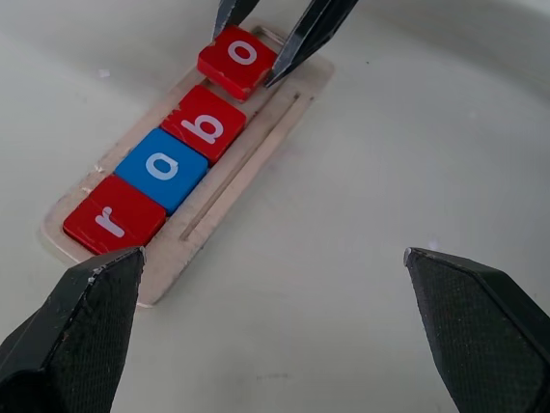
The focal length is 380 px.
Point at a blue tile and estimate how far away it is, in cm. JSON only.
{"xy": [162, 168], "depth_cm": 17.0}
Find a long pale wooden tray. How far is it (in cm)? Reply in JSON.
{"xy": [276, 108], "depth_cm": 19.6}
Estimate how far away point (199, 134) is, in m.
0.181
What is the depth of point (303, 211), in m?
0.183
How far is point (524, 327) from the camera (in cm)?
6.2
